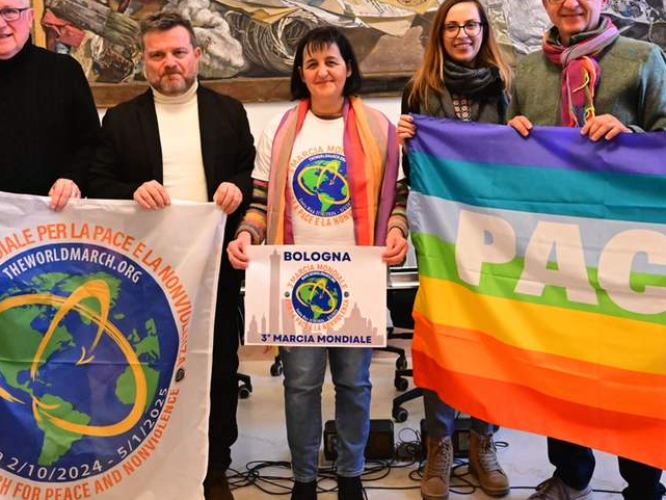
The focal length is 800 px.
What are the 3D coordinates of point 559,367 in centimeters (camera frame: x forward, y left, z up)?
(222, -62, -32)

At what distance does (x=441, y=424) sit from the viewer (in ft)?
8.68

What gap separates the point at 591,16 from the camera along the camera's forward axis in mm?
2288

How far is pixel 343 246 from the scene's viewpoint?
7.70 ft

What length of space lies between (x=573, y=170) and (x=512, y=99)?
1.24 ft

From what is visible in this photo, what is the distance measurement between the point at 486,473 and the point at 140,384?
1.19 metres

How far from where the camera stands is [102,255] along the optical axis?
230 cm

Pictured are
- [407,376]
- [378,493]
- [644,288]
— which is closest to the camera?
[644,288]

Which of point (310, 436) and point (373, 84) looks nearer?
point (310, 436)

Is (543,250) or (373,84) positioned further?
(373,84)

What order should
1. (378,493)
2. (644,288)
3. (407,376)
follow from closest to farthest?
1. (644,288)
2. (378,493)
3. (407,376)

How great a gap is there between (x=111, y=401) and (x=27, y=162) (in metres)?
0.76

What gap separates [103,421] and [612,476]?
5.72ft

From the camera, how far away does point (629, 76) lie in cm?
224

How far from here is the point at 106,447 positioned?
229 cm

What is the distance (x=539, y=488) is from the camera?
8.41 feet

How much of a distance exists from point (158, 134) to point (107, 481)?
40.7 inches

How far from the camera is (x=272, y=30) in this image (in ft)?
14.4

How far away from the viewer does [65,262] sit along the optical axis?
2274 mm

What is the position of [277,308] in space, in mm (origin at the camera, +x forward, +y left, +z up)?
(2363, 164, -172)

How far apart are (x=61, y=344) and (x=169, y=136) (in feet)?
2.28

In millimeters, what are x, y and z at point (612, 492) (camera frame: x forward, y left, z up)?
(2691, -928, -805)

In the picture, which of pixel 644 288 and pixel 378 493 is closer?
pixel 644 288
